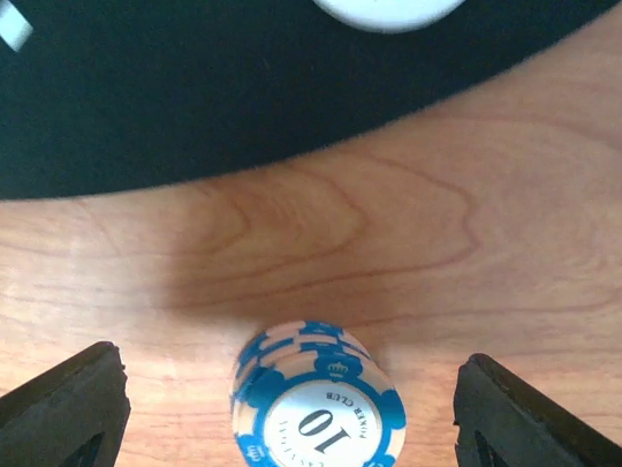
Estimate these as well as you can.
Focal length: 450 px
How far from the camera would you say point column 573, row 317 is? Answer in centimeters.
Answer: about 12.3 cm
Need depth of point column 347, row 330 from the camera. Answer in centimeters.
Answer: about 12.0 cm
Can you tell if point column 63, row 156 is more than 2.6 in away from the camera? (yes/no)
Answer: yes
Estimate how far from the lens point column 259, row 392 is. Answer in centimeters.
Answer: about 10.0 cm
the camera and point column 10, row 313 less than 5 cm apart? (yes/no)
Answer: no
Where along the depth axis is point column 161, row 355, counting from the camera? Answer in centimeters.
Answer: about 11.8 cm
